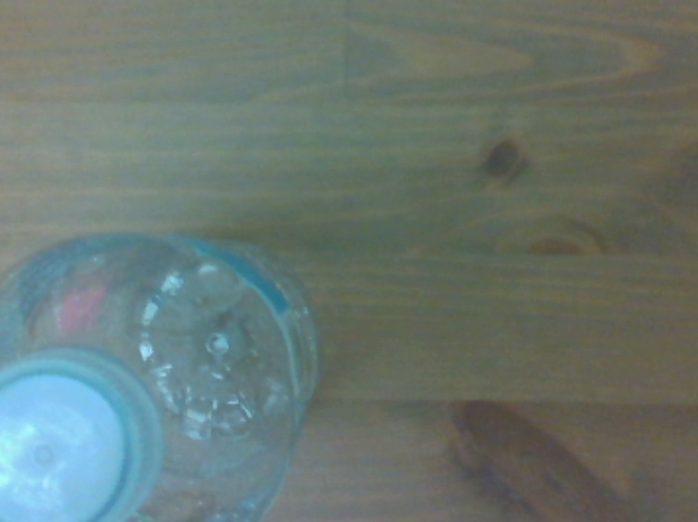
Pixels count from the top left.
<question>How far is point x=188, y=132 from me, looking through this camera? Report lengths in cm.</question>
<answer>Approximately 36.3 cm</answer>
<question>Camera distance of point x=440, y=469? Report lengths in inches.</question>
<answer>Approximately 14.4 in</answer>
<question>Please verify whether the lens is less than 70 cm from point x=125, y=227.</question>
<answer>Yep</answer>
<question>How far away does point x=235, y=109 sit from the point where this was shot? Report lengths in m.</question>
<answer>Approximately 0.362 m</answer>
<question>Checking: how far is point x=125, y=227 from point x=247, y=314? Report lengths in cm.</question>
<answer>Approximately 15.1 cm</answer>
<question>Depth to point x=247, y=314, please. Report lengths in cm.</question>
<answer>Approximately 22.2 cm</answer>
